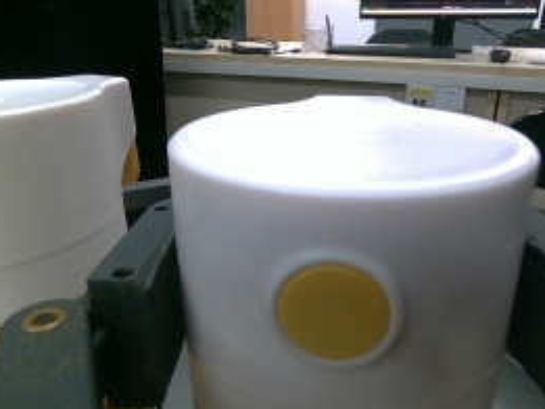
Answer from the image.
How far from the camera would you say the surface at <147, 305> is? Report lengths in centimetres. 7.2 cm
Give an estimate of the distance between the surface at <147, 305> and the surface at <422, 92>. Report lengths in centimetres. 140.3 cm
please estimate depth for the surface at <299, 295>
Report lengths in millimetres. 62 mm
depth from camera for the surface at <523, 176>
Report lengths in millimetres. 65 mm
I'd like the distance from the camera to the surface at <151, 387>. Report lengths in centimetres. 7.5 cm
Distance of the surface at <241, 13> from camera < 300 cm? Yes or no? No
